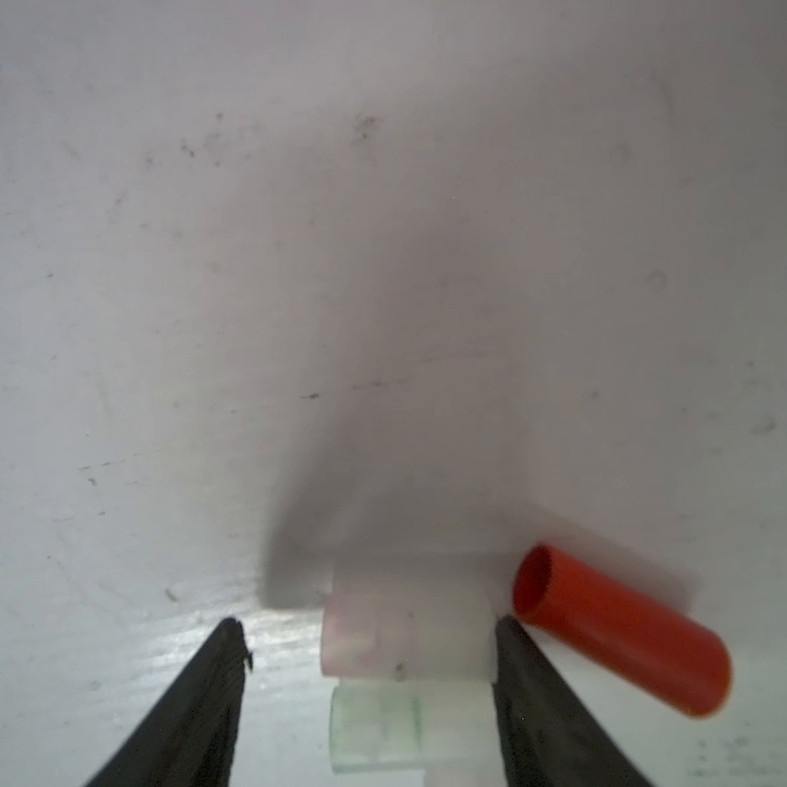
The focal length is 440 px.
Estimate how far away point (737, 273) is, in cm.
8.5
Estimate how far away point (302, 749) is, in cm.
11.0
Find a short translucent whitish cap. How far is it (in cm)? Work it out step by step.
Pixel: (408, 624)
Edges: (407, 680), (410, 570)
Apparent size = √((410 - 407)² + (680 - 570)²) = 110 px
True size ≈ 2.6 cm
Distance from the camera = focal length × true size / apparent size = 440 × 2.6 / 110 = 10.4 cm
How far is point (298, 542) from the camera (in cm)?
10.2
